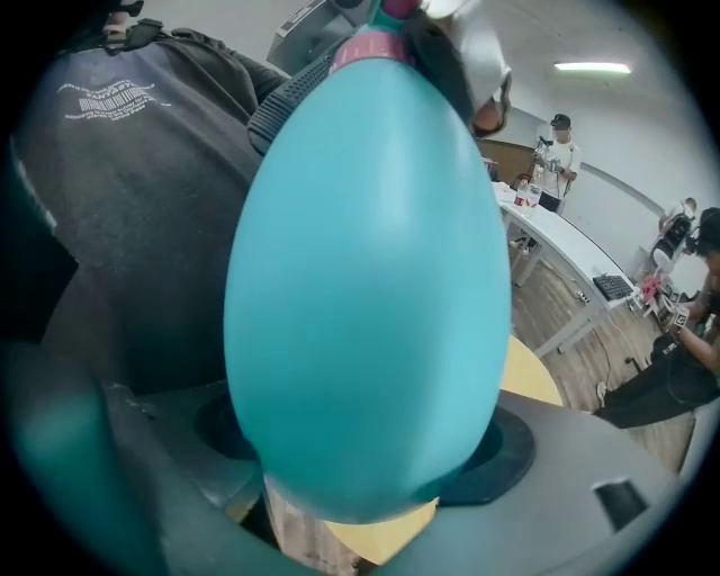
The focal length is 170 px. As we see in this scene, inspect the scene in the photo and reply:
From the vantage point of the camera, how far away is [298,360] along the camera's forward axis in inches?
2.98

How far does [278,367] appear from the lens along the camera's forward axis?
85 mm

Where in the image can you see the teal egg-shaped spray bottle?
(370, 293)

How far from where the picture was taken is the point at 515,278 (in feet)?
5.015
